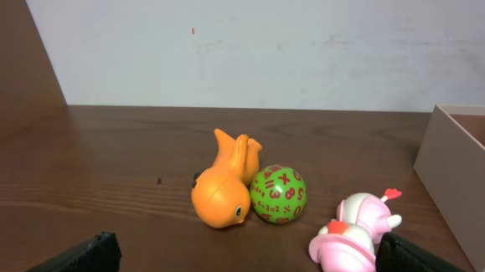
Question: gripper needs to line up with the orange toy at (219, 193) — move left or right?
Answer: Left

Question: In this photo, would you say the green ball is down or up from the pink-and-white toy at (340, 248)?
Answer: Up

Question: Relative to the pink-and-white toy at (340, 248), which way is the orange toy at (219, 193) in the photo: right or left?
Answer: Left

Question: In camera terms, the target is the green ball at (277, 187): what left/right, up/down and forward/back move should the orange toy at (219, 193) make to get there? [centimeters]
Answer: Right 6.3 centimetres / up 0.7 centimetres / forward 0.1 centimetres

